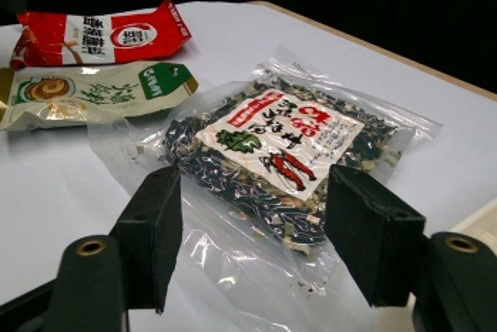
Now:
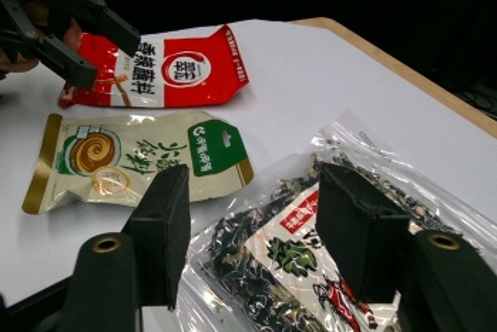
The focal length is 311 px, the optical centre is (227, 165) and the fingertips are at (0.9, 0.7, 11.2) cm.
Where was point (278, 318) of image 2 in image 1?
[231, 182]
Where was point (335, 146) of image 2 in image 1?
[273, 73]
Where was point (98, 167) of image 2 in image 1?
[54, 96]
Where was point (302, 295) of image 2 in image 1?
[250, 165]
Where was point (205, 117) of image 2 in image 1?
[154, 63]
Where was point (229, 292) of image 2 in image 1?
[186, 173]
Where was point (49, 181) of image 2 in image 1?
[5, 113]
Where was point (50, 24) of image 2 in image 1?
out of view
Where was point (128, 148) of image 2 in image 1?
[83, 87]
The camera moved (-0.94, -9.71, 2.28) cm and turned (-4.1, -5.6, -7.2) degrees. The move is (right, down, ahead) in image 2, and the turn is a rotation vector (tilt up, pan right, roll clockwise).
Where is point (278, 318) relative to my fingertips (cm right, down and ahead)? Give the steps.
Same point in image 1: (231, 182)
Lens distortion: small
Without the rotation = (231, 182) rotated by (4.1, 5.6, 7.2) degrees = (261, 162)
Shift in y = 162 - 318 = -156 px
Pixels from centre = 162 - 165 = -3 px
Depth = (focal length × move down - pixels from centre × move ahead) / shift = (311 × (-9.71) - (-3) × 2.28) / (-156) = (-3019.81 - (-6.84)) / (-156) = -3012.97 / (-156) = 19.3 cm
Right of the camera = (x - centre x) × depth / focal length = (278 - 227) × 19.3 / 311 = 3.2 cm
Down from the camera = (y - centre y) × depth / focal length = (318 - 165) × 19.3 / 311 = 9.5 cm
From the fingertips = (right, down, depth) - fingertips = (3.2, 9.5, 19.3) - (0.9, 0.7, 11.2) = (2.3, 8.8, 8.1) cm
Is that point where the fingertips would close? no
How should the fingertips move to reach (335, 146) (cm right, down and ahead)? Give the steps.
Same point in image 1: (273, 73)
Lens distortion: small
Without the rotation = (273, 73) rotated by (4.1, 5.6, 7.2) degrees = (319, 55)
Shift in y = 55 - 146 = -91 px
Pixels from centre = 55 - 165 = -110 px
Depth = (focal length × move down - pixels from centre × move ahead) / shift = (311 × (-9.71) - (-110) × 2.28) / (-91) = (-3019.81 - (-250.8)) / (-91) = -2769.01 / (-91) = 30.4 cm
Right of the camera = (x - centre x) × depth / focal length = (335 - 227) × 30.4 / 311 = 10.6 cm
Down from the camera = (y - centre y) × depth / focal length = (146 - 165) × 30.4 / 311 = -1.9 cm
From the fingertips = (right, down, depth) - fingertips = (10.6, -1.9, 30.4) - (0.9, 0.7, 11.2) = (9.7, -2.6, 19.2) cm
Is that point where the fingertips would close? no
